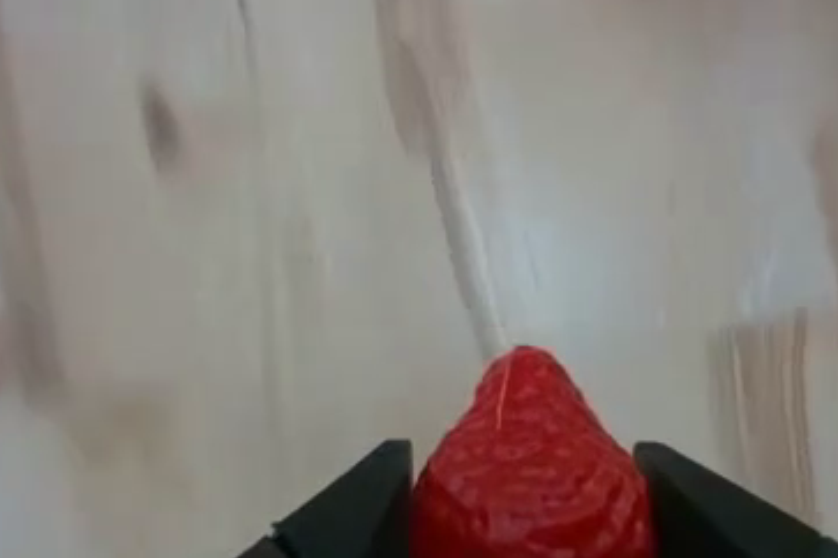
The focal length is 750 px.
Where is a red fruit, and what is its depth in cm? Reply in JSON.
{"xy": [529, 501], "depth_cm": 8.8}
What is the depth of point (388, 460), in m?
0.098
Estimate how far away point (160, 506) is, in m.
0.193
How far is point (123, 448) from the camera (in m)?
0.193
